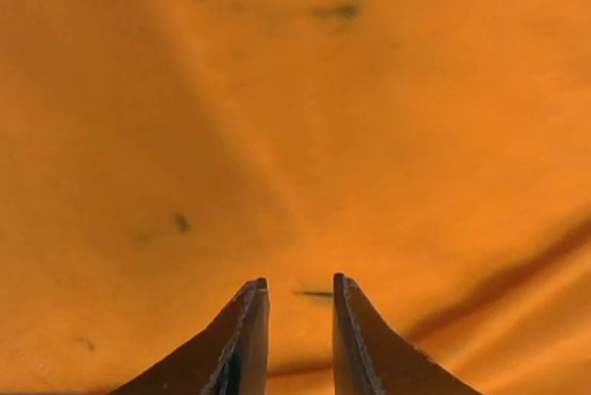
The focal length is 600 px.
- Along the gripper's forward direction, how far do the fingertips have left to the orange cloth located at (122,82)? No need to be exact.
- ~28 millimetres
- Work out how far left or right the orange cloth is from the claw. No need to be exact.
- Left by 39 millimetres
